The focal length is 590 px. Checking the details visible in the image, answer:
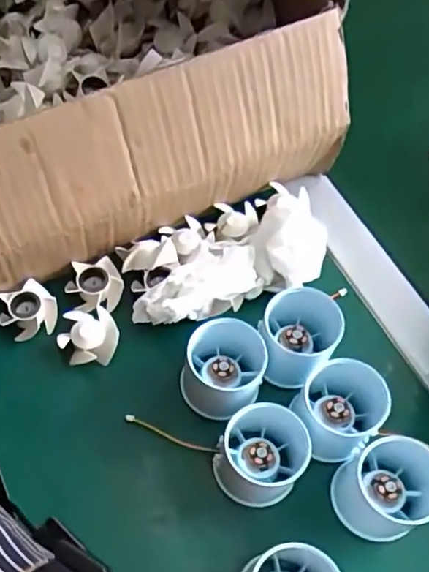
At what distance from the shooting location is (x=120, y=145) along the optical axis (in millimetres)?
398

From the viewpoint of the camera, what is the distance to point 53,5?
1.670 ft

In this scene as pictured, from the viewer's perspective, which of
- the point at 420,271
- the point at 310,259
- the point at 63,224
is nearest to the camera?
the point at 63,224

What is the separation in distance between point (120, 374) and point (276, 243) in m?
0.15

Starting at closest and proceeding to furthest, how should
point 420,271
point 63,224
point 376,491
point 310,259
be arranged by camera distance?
point 376,491 → point 63,224 → point 310,259 → point 420,271

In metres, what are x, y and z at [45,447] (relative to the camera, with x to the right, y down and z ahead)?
(-0.120, 0.115, 0.394)

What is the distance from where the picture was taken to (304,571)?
1.150ft

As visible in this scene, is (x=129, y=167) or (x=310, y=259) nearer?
(x=129, y=167)

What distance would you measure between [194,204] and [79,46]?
7.12 inches

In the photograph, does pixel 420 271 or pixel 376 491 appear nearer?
pixel 376 491

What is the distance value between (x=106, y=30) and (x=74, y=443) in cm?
34.3

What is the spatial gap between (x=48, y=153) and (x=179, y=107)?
0.09 meters

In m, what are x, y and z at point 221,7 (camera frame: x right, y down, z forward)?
(0.002, -0.221, 0.511)

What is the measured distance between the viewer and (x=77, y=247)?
0.43 metres

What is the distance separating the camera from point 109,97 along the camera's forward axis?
0.40 metres

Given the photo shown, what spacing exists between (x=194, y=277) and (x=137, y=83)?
5.22 inches

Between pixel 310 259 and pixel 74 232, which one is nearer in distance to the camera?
pixel 74 232

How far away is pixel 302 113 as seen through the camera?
46.8 cm

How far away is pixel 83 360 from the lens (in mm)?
410

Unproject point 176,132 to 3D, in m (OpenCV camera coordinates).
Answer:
(-0.029, -0.103, 0.418)

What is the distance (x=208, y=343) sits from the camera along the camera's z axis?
407 millimetres

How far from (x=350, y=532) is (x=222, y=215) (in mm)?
252

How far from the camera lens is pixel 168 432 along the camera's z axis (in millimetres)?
393
